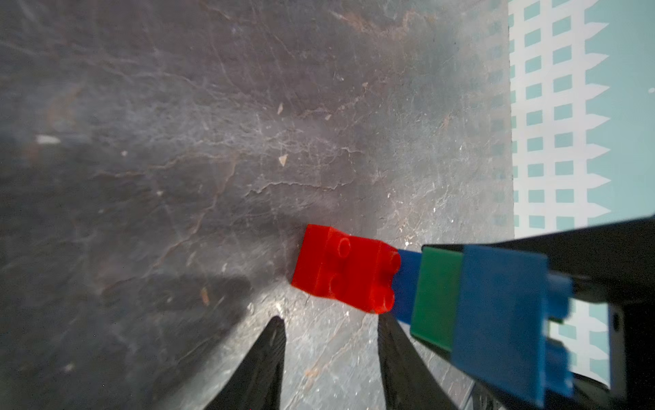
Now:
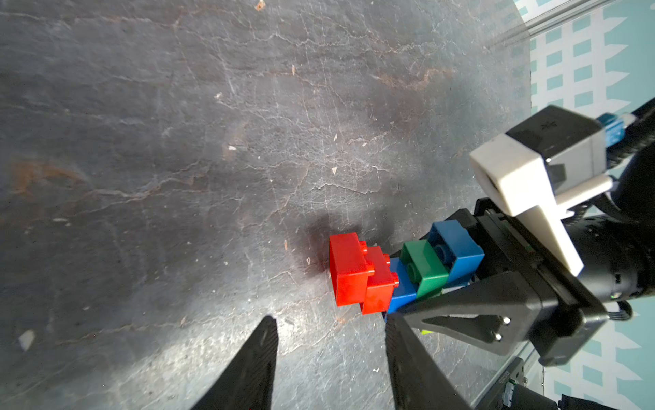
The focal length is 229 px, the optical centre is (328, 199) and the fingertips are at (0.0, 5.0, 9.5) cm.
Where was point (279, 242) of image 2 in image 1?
[192, 294]
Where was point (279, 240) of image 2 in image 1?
[190, 291]
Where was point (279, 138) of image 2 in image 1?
[168, 113]
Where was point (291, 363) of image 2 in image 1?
out of view
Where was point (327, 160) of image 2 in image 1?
[269, 146]
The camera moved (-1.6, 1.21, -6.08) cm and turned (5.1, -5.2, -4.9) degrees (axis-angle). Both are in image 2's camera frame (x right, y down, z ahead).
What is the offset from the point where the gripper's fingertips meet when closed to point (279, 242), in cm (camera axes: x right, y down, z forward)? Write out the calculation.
Same point in image 1: (192, 294)
Lens distortion: small
Without the rotation = (192, 294) rotated by (-5.1, 5.2, 4.9) degrees = (206, 302)
Shift in x = 206 - 279 = -73 px
Pixels from centre = 206 - 328 = -122 px
Depth = (focal length · move right - pixels from centre · move ahead) / shift = (229 · (-1.6) - (-122) · (-6.08)) / (-73) = (-366.4 - 741.76) / (-73) = -1108.16 / (-73) = 15.2 cm
Right of the camera ≈ -3.3 cm
Down from the camera ≈ 2.6 cm
From the fingertips = (right, down, depth) - fingertips = (-3.3, 2.6, 15.2) - (0.0, 5.0, 9.5) = (-3.3, -2.4, 5.7) cm
Between the fingers? no
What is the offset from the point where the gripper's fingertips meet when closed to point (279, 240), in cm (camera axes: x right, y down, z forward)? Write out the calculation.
Same point in image 1: (190, 291)
Lens distortion: small
Without the rotation = (190, 291) rotated by (-5.1, 5.2, 4.9) degrees = (205, 299)
Shift in x = 205 - 279 = -74 px
Pixels from centre = 205 - 328 = -123 px
Depth = (focal length · move right - pixels from centre · move ahead) / shift = (229 · (-1.6) - (-123) · (-6.08)) / (-74) = (-366.4 - 747.84) / (-74) = -1114.24 / (-74) = 15.1 cm
Right of the camera ≈ -3.3 cm
Down from the camera ≈ 2.5 cm
From the fingertips = (right, down, depth) - fingertips = (-3.3, 2.5, 15.1) - (0.0, 5.0, 9.5) = (-3.3, -2.5, 5.6) cm
Between the fingers? no
